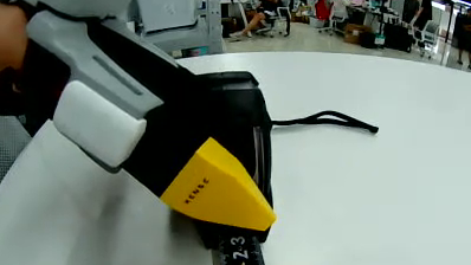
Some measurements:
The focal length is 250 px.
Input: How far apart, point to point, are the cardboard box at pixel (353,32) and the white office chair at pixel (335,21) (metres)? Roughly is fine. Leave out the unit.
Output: 0.63
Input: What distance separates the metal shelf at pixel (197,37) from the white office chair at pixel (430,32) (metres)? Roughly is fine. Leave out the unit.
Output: 5.61
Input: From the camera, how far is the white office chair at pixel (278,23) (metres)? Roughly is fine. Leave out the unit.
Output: 4.19
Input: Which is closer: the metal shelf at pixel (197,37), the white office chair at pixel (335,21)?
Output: metal shelf
